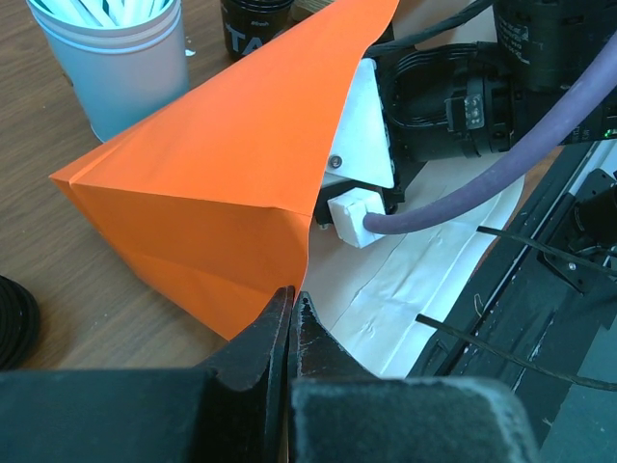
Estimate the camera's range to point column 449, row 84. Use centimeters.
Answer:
19 centimeters
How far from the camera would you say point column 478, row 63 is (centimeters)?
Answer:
18 centimeters
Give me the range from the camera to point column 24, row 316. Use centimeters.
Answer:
28 centimeters
